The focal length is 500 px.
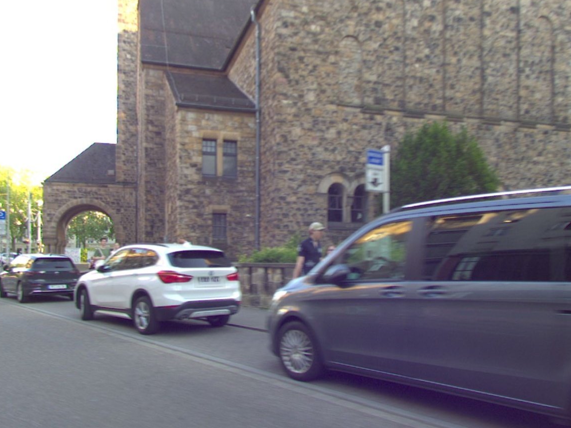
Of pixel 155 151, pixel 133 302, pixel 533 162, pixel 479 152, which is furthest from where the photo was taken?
pixel 155 151

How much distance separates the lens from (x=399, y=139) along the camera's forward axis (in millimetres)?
19156

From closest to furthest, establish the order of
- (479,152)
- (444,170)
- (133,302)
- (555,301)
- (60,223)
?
(555,301) → (133,302) → (444,170) → (479,152) → (60,223)

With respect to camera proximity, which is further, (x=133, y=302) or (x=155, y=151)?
(x=155, y=151)

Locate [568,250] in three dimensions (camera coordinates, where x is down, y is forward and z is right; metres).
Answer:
(0.24, 3.50, 1.94)

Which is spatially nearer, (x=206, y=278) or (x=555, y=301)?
(x=555, y=301)

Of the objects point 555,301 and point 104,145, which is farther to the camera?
point 104,145

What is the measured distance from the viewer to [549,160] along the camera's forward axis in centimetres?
2132

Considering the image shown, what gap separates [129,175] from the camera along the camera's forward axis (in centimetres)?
4007

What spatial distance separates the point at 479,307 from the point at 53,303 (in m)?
13.5

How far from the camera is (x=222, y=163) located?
19.5 metres

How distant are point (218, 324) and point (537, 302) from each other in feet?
22.5

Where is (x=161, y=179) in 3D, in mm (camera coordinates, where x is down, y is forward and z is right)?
(-1684, 25041, -6256)

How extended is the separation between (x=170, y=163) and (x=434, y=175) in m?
11.3

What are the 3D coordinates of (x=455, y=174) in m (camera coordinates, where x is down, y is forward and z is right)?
(-1.21, 16.26, 5.40)

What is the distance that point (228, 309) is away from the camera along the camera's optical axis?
29.0 feet

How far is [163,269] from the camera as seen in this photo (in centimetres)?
845

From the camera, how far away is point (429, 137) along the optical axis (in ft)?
57.0

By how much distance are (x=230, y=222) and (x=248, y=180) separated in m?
1.78

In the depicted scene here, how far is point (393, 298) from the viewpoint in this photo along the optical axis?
457cm

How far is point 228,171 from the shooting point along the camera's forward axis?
1967 centimetres

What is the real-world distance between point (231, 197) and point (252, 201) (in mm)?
841

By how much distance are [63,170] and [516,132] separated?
108ft
